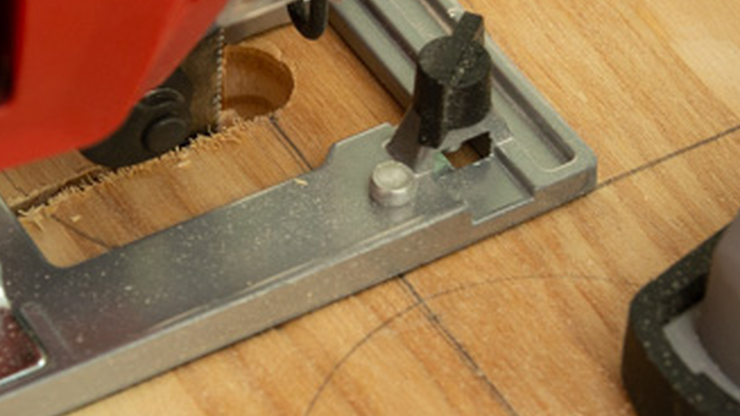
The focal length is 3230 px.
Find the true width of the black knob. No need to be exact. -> My estimate is 11 mm.
